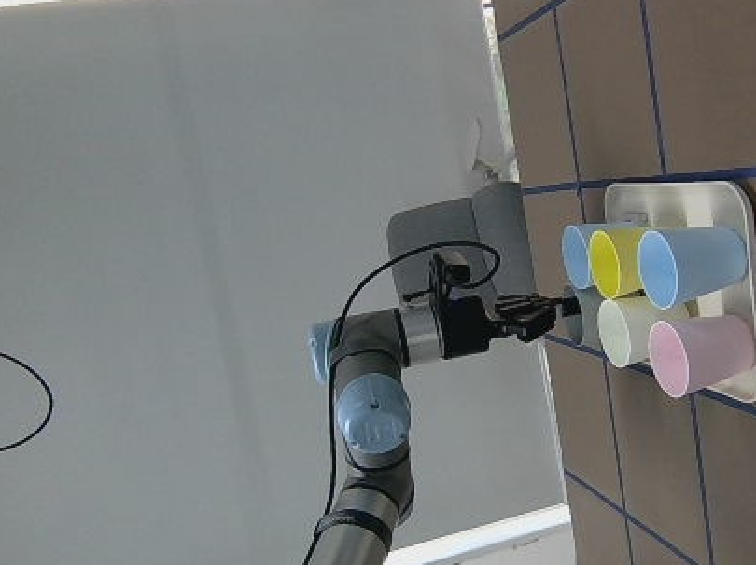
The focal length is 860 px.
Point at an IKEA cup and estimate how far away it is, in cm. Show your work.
Position in the image: (615, 245)
Edge pixels: (617, 228), (617, 297)
Span in the image = 297 - 228 = 69 px
Physical span ~ 7.3 cm
Distance from the camera = focal length * physical span / span in the image = 860 * 7.3 / 69 = 91.0 cm
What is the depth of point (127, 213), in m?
2.231
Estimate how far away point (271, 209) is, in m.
2.338
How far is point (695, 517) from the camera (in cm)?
104.7
